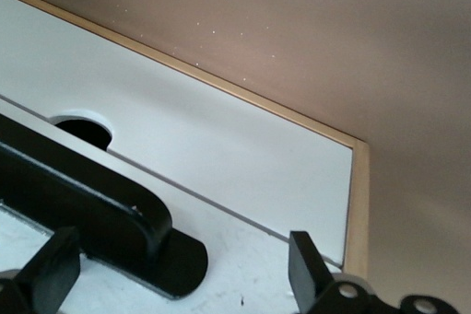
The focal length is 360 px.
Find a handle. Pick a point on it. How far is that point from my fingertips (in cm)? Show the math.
Where the fingertips would meet: at (188, 238), depth ~ 16.4 cm
Handle: at (33, 172), depth ~ 15.3 cm
Ahead = object depth - fingertip depth = 15.3 - 16.4 = -1.1 cm
Right of the fingertips ~ -6.6 cm
Down from the fingertips ~ -3.2 cm
Total distance = sqrt(ahead**2 + right**2 + down**2) = sqrt((-1.1)**2 + (-6.6)**2 + (-3.2)**2) = 7.4 cm
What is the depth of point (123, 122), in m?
0.218
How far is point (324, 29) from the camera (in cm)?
23.3
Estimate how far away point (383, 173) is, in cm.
27.2
